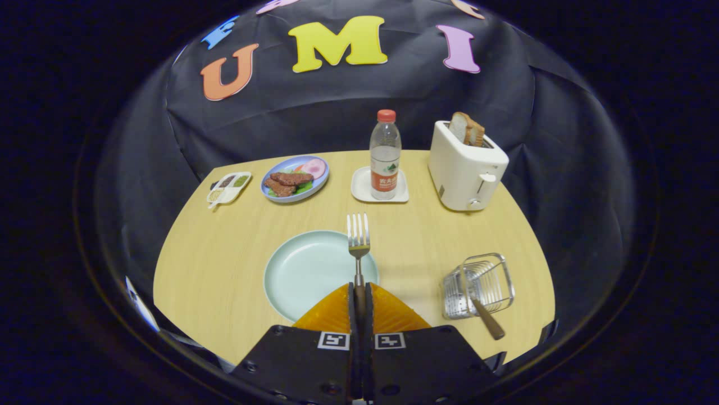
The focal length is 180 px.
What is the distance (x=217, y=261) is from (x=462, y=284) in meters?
0.503

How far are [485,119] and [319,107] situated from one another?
2.316 feet

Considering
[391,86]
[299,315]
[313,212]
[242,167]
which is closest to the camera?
[299,315]

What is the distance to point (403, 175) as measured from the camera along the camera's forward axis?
479 mm

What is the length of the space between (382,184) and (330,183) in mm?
172

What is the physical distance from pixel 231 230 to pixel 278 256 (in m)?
0.205

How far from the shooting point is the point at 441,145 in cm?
37.5

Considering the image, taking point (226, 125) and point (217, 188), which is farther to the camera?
point (226, 125)

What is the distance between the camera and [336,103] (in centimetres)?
56.8

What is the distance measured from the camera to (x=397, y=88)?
518mm

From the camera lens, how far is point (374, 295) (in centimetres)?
11.3

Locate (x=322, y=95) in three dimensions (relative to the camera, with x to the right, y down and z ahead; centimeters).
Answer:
(-15.9, -48.2, 53.8)

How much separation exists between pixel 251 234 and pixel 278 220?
0.276 feet

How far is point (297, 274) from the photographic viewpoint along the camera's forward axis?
297 mm

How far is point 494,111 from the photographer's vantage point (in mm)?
525

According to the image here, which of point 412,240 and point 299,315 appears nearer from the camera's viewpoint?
point 299,315

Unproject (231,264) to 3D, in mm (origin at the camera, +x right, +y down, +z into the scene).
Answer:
(-305, 147, 310)

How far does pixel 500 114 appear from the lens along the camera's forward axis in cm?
52.2

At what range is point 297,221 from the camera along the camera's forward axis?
0.402 metres

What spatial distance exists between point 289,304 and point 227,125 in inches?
33.86

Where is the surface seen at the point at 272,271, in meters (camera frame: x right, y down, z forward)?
(-0.174, 0.138, 0.289)

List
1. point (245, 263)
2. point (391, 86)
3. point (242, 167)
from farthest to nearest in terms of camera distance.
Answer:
point (242, 167) > point (391, 86) > point (245, 263)
